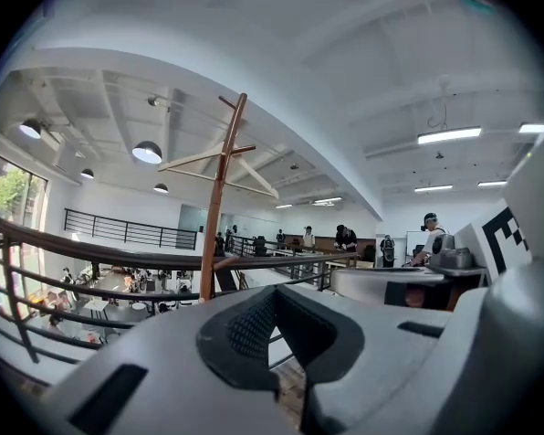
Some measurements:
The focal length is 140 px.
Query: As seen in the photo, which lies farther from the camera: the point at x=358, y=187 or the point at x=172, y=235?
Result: the point at x=172, y=235
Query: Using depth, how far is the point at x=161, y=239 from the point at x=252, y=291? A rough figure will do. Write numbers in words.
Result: six hundred thirty-six centimetres
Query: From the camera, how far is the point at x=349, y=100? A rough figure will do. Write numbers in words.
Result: one hundred seventy-five centimetres
